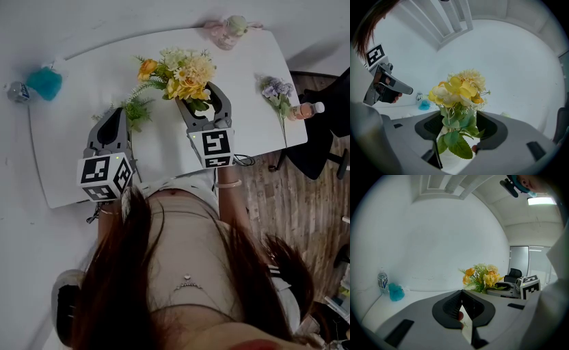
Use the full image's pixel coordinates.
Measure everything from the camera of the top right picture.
pixel x=445, y=45 camera distance (inches):
25.9
distance from camera to pixel x=443, y=41 (inches):
27.7
camera-to-pixel x=452, y=65 distance (inches):
22.3
larger camera distance pixel x=454, y=49 or pixel x=473, y=64:
pixel x=454, y=49
